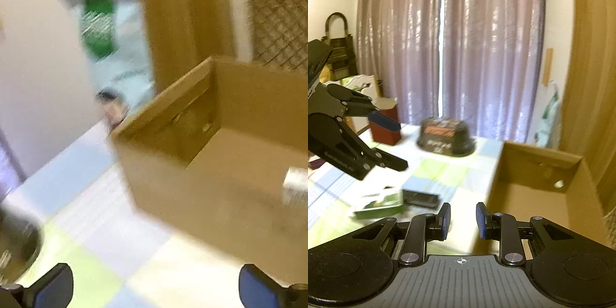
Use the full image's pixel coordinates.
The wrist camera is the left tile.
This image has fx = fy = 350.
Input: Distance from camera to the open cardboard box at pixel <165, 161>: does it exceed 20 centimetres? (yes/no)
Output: yes
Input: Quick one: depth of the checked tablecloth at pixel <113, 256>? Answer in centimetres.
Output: 41.9 centimetres
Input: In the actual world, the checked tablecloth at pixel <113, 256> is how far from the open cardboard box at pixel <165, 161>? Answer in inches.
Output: 6.1 inches
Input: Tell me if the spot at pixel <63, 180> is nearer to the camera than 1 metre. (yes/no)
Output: yes
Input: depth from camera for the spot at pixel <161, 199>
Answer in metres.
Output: 0.398 metres
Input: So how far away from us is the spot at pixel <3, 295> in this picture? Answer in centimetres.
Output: 9.1 centimetres
